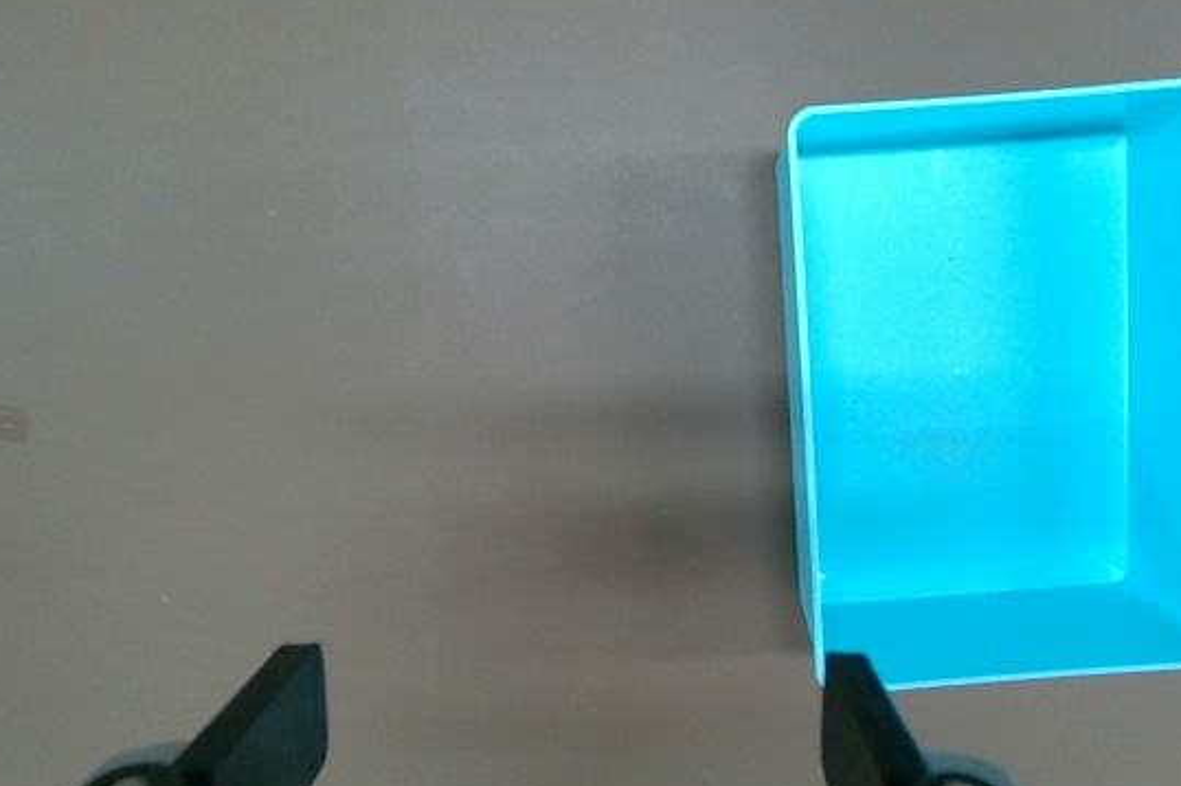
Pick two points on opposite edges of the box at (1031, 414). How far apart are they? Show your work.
Real span ≈ 32.3 cm
Edge pixels: (1014, 94), (1045, 677)
Span in pixels = √((1045 - 1014)² + (677 - 94)²) = 584 px
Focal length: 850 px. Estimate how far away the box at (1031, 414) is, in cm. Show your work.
Distance from the camera = focal length × real span / span in pixels = 850 × 32.3 / 584 = 47.0 cm
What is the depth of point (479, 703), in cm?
57.7
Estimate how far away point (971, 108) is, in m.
0.44
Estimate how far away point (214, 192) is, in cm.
53.9
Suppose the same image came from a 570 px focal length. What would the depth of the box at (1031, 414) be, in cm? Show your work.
Distance from the camera = focal length × real span / span in pixels = 570 × 32.3 / 584 = 31.5 cm
